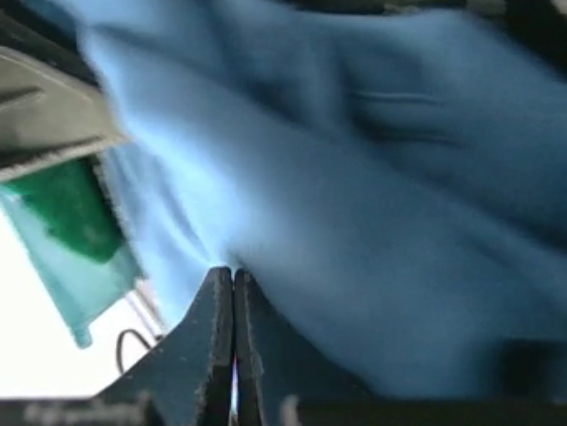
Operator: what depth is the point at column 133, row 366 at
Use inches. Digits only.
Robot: 3.5
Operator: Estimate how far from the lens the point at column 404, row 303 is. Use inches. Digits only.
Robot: 4.2
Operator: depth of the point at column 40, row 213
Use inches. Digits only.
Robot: 22.6
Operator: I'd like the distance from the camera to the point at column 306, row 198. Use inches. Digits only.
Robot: 4.8
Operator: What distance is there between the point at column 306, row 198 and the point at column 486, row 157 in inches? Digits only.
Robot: 1.3
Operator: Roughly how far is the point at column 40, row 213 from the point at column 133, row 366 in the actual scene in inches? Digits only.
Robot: 20.7
